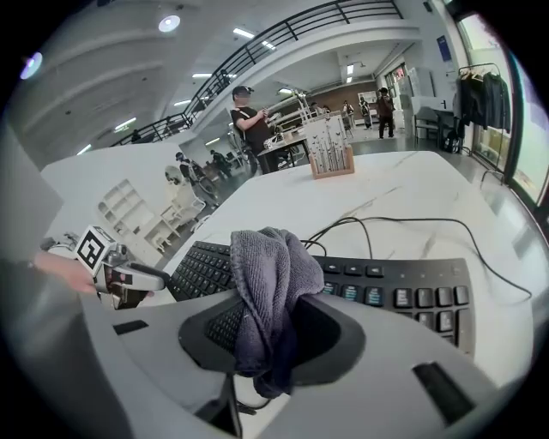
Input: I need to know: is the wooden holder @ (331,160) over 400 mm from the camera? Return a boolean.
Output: False
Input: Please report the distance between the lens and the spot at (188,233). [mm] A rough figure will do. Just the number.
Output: 2530
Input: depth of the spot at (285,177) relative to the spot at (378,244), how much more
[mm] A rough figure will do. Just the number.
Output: 276
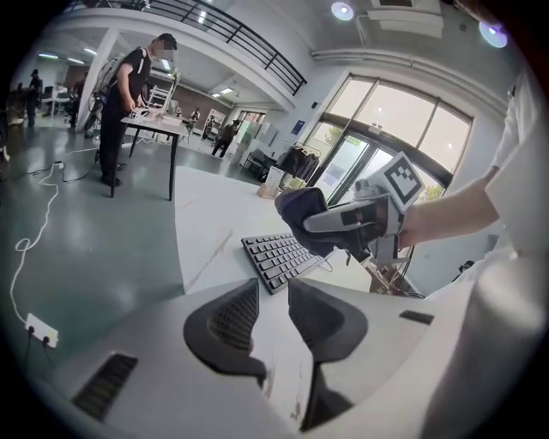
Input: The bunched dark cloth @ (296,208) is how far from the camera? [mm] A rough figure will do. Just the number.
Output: 191
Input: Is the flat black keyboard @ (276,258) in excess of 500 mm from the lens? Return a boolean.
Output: False
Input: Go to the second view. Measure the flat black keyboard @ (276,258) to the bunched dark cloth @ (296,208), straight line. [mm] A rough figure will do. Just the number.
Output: 137
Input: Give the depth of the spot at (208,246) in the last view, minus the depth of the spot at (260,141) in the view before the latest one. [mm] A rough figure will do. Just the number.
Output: -1226
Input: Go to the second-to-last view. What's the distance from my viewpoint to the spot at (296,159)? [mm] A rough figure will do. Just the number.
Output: 3202
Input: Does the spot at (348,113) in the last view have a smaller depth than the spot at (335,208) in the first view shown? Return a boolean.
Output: False
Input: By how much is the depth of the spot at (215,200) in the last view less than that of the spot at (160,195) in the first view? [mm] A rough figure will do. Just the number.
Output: 2163
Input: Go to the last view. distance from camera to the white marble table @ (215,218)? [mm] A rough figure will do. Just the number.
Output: 301
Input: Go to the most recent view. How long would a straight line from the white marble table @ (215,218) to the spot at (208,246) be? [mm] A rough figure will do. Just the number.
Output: 91
